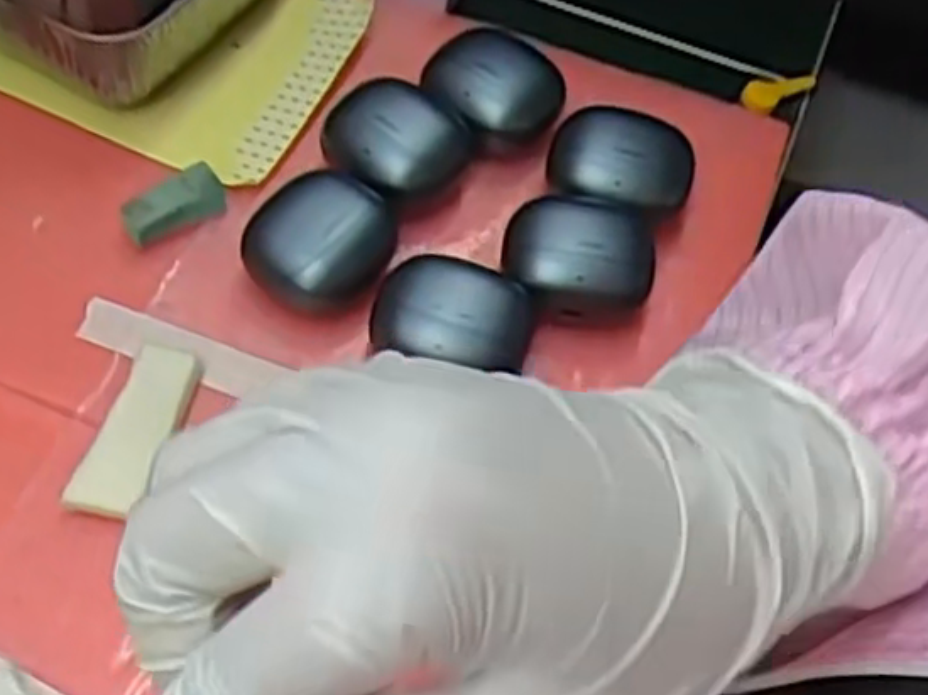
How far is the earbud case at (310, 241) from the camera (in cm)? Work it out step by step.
Edges: (363, 183), (275, 300)
Actual size ≈ 5.5 cm
Size in pixels = √((363 - 275)² + (300 - 183)²) = 146 px
Focal length ≈ 1070 px
Depth = focal length × actual size / size in pixels = 1070 × 5.5 / 146 = 40.3 cm
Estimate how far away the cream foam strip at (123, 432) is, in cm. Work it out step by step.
Edges: (178, 350), (90, 515)
Actual size ≈ 6.5 cm
Size in pixels = √((178 - 90)² + (515 - 350)²) = 187 px
Depth = focal length × actual size / size in pixels = 1070 × 6.5 / 187 = 37.2 cm
